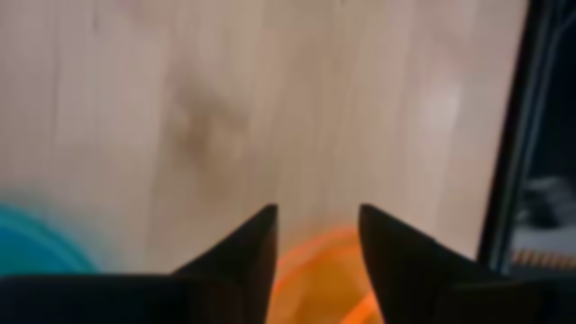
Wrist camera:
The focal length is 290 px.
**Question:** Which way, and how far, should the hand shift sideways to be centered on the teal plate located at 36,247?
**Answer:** Left: 13.6 cm

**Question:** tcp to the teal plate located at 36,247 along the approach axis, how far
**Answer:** Roughly 2.3 cm

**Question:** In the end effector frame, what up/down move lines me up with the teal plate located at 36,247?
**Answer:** Down: 3.2 cm

